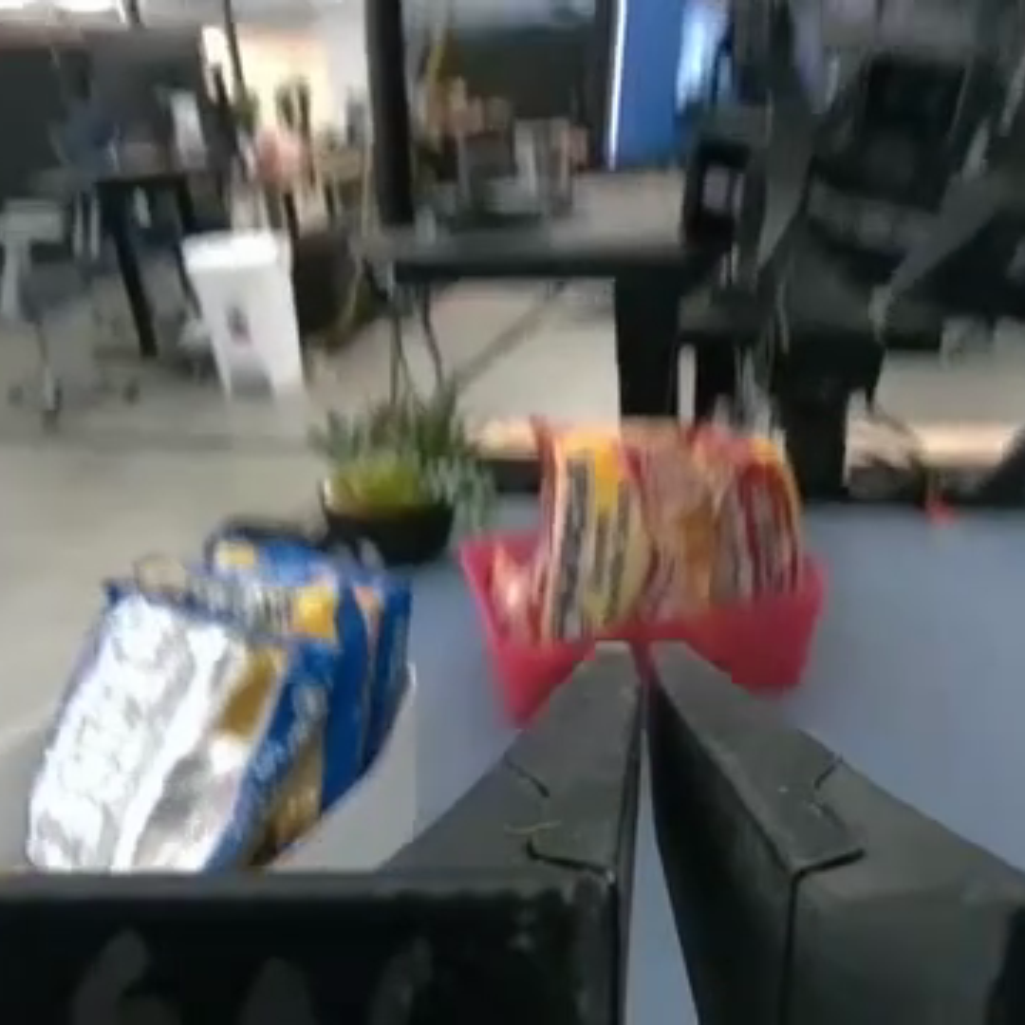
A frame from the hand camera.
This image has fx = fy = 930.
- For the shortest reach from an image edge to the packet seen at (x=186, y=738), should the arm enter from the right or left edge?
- Left
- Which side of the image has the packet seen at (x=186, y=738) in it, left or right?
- Left
